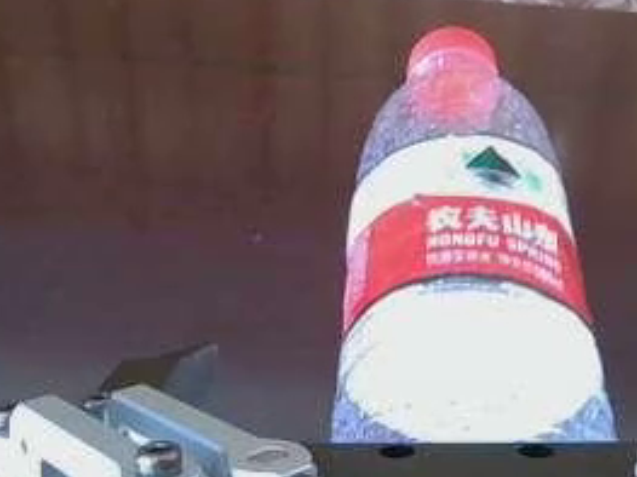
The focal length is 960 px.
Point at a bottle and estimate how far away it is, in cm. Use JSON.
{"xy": [471, 347], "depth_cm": 21.0}
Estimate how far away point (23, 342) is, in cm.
27.8
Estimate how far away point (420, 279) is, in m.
0.221
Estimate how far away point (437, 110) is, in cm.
28.2
